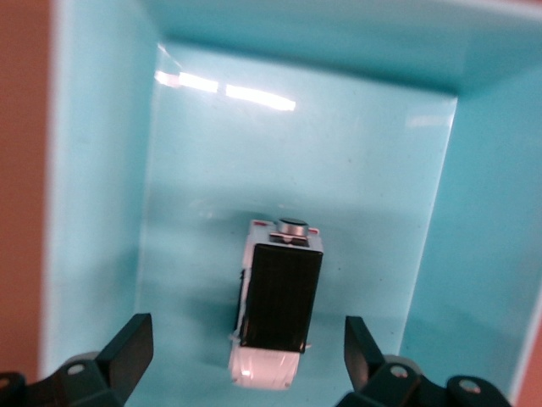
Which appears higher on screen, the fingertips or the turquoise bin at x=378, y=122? the turquoise bin at x=378, y=122
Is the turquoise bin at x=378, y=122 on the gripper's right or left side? right
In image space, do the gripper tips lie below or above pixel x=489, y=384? above
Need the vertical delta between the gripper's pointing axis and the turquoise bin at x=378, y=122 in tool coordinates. up by 11.1 cm
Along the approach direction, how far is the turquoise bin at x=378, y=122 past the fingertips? 9.2 cm
